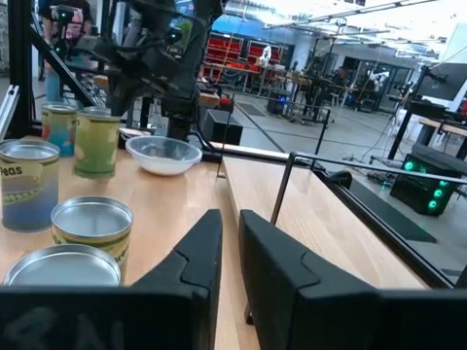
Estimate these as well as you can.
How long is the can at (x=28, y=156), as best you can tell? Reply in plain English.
The longest side of the can at (x=28, y=156) is approximately 11.2cm.
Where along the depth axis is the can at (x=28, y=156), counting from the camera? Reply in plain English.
The depth of the can at (x=28, y=156) is 36.4cm.
